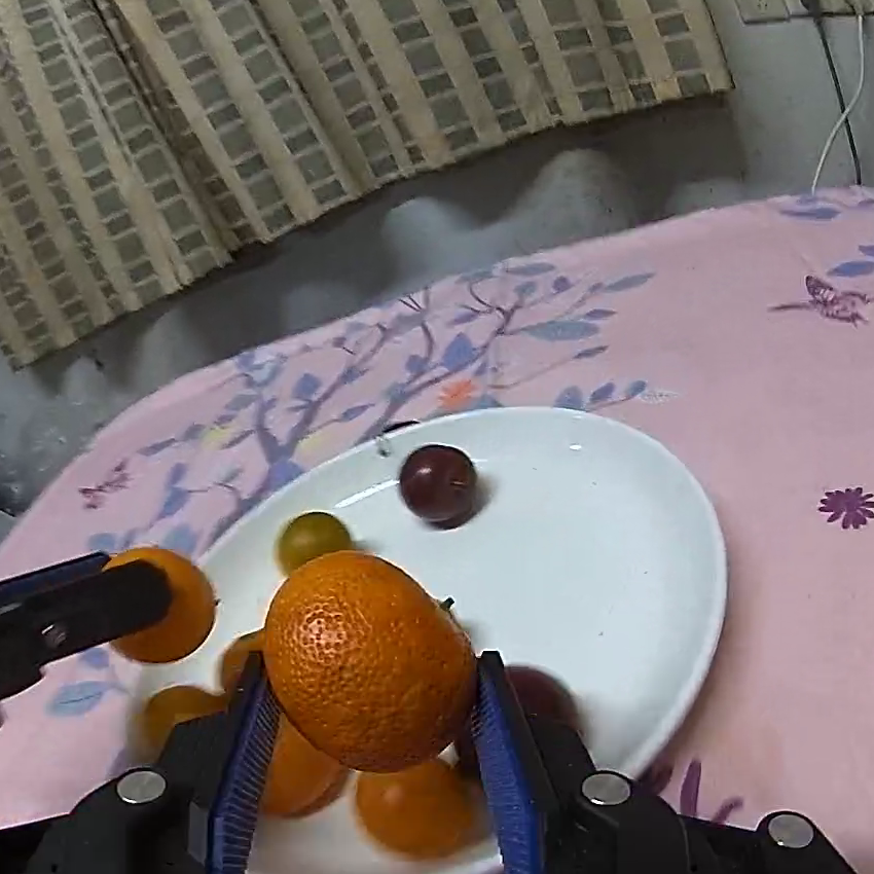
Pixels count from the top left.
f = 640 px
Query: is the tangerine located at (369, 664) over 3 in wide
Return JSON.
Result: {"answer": false}
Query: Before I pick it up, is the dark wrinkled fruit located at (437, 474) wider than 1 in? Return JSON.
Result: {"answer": true}
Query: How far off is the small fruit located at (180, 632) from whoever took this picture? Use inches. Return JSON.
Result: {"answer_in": 7.4}
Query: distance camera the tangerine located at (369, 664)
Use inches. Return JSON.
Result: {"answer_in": 4.1}
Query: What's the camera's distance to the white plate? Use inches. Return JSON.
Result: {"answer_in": 9.7}
